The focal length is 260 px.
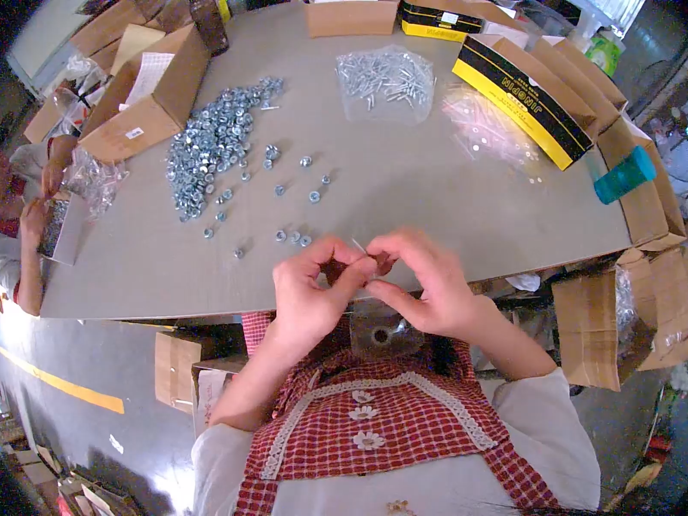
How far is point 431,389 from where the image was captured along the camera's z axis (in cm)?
25.7

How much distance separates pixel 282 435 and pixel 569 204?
1.899 feet

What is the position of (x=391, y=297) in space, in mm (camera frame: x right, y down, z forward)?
(46, 39, 255)

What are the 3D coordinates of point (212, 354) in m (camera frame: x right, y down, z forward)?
(-0.471, 0.341, 0.809)

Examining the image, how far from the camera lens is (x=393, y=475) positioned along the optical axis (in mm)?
155

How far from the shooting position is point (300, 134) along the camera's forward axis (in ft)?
1.29

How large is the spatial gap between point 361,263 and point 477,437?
205 millimetres

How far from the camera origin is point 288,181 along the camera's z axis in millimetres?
368

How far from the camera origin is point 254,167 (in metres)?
0.38

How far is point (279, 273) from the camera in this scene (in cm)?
24.4

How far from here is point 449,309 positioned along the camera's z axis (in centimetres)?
24.0

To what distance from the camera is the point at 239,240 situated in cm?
34.5

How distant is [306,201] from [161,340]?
905 millimetres

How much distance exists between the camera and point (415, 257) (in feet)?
0.76

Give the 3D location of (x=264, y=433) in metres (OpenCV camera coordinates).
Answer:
(-0.088, 0.190, 0.232)
